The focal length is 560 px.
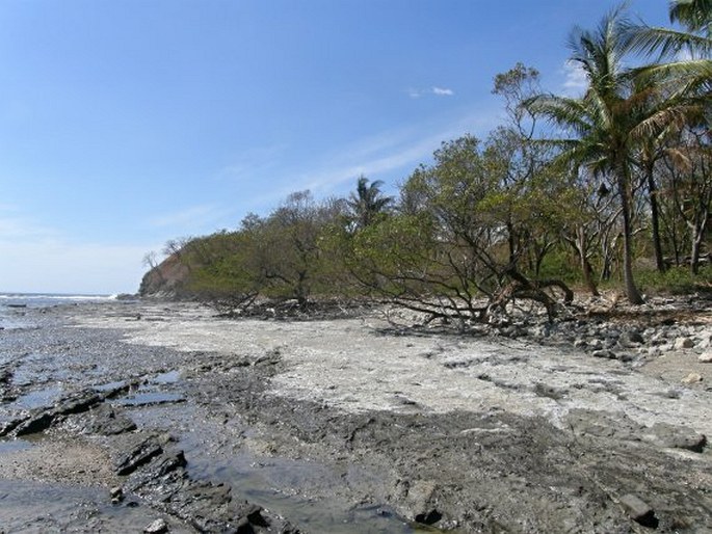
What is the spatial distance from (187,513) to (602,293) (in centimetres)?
2036

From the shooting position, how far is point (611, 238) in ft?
111

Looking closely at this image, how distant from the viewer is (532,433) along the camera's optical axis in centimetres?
641

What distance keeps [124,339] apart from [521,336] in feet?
43.6

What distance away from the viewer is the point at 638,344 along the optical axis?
12.2 m

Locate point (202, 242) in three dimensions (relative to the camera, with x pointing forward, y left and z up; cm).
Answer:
(4828, 1333, 212)

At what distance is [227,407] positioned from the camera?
8.43 m

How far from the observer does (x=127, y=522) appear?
4.61 m

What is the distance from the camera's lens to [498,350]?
12805 millimetres

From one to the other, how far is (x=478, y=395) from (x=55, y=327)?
23.8 m

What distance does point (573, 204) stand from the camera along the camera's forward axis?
54.8ft

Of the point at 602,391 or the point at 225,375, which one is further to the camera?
the point at 225,375

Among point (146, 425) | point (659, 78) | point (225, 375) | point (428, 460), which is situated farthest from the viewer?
point (659, 78)

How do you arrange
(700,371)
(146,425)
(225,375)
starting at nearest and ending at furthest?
(146,425)
(700,371)
(225,375)

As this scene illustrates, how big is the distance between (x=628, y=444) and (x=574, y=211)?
37.8ft

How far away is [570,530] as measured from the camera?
4.26 meters

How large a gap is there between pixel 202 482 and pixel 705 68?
51.7 feet

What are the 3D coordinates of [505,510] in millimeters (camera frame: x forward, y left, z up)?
(4605, -1237, -2014)

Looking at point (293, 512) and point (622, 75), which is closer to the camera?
point (293, 512)

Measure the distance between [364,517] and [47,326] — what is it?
26.9m

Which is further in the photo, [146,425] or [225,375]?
[225,375]

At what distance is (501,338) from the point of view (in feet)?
50.3

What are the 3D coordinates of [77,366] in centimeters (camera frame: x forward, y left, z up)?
(1319, 659, -235)
